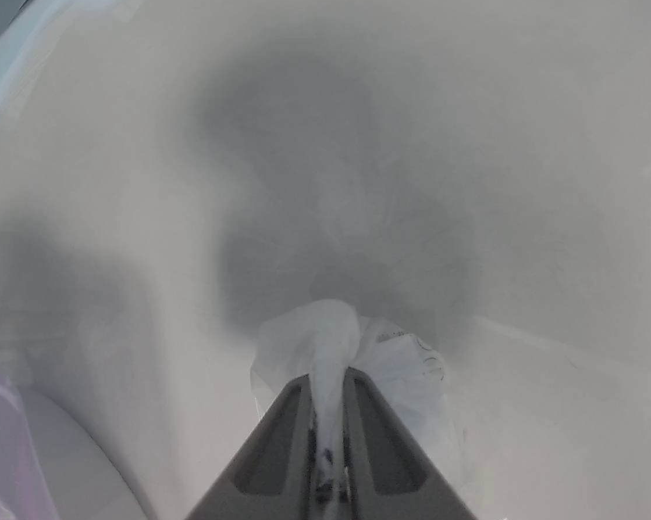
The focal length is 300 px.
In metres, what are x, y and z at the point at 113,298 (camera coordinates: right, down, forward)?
(-0.117, 0.024, 0.148)

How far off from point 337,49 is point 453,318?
0.14 meters

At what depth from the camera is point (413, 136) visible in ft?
0.41

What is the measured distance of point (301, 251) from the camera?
131 mm

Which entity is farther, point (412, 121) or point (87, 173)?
point (87, 173)

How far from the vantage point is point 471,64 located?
122mm

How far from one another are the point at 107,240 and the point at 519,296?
212 millimetres

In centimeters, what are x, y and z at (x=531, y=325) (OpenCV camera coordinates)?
(8.8, 3.0, 11.3)

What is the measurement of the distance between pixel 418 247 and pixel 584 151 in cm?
9.9

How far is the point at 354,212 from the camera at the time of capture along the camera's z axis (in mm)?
128

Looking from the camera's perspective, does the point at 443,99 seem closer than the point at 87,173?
Yes

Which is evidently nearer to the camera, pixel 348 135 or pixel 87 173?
pixel 348 135

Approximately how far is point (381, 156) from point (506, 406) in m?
0.12

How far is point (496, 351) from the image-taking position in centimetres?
11.6

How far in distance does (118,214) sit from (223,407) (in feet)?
0.39

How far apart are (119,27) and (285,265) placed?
0.763ft

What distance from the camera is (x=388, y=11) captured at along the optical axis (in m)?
0.13

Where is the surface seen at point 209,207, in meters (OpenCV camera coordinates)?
(-0.057, -0.025, 0.140)

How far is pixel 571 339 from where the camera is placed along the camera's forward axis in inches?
4.30

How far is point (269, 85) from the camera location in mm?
138

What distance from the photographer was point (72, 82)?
168mm
